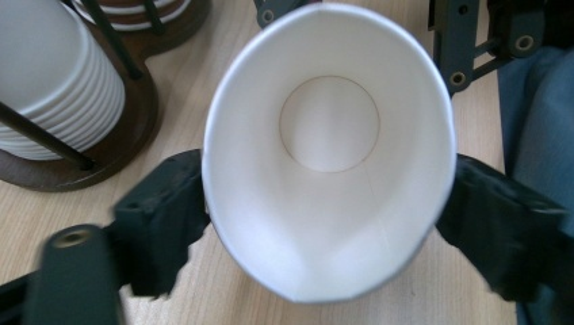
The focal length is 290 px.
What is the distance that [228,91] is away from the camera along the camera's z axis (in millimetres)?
76

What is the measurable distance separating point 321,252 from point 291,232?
11 millimetres

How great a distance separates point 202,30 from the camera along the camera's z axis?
0.221 m

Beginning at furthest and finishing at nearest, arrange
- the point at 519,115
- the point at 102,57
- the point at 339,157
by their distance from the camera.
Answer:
1. the point at 519,115
2. the point at 102,57
3. the point at 339,157

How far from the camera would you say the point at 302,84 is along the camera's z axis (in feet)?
0.363

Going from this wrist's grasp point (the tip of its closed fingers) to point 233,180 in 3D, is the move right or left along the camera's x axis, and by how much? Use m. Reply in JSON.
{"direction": "left", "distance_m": 0.026}

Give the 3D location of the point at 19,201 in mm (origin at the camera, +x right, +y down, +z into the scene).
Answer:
(-154, 22, 168)

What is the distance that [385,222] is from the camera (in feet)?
0.298

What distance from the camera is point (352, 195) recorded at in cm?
10.6

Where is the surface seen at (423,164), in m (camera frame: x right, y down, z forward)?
(0.040, 0.001, 0.086)

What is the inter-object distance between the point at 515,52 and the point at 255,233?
0.348 feet

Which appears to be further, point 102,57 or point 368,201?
point 102,57

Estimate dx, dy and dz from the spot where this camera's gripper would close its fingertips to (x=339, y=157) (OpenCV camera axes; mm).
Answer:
(12, -9, 10)

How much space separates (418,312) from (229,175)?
0.147 meters

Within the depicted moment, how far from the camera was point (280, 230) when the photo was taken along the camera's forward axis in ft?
0.302

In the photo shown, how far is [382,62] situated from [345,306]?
5.34 inches

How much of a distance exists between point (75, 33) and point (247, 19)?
12.5 centimetres

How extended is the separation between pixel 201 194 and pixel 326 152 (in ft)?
0.193

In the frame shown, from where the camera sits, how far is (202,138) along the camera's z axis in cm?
19.1

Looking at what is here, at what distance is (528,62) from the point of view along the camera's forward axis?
244 mm

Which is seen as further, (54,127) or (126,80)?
(126,80)

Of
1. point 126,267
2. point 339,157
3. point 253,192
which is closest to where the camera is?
point 126,267

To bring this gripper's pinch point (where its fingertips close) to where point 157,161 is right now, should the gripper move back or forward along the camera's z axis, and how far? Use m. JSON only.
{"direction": "forward", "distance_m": 0.069}

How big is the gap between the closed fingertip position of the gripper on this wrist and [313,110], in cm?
2.9

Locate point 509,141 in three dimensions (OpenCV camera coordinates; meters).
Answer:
(0.171, -0.016, 0.224)

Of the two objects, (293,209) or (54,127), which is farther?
(54,127)

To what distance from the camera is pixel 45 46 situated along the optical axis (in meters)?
0.121
